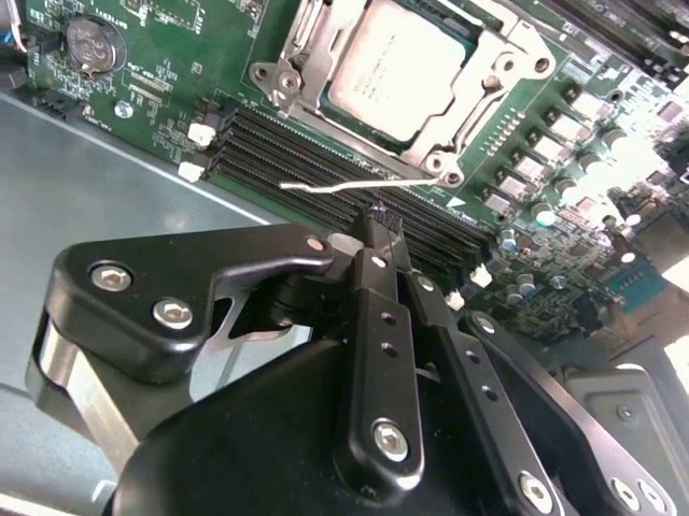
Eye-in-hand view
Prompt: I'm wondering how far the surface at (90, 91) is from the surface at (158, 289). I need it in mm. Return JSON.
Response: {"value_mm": 163}

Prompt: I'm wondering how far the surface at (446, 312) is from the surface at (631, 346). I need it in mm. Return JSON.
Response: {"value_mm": 142}

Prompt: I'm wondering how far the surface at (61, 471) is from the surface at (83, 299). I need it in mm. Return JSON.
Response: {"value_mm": 71}

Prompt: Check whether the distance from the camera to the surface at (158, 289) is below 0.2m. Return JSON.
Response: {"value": true}

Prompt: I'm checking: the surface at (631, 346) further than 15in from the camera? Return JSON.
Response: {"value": false}

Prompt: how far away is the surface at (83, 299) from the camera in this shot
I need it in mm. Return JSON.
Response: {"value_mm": 68}

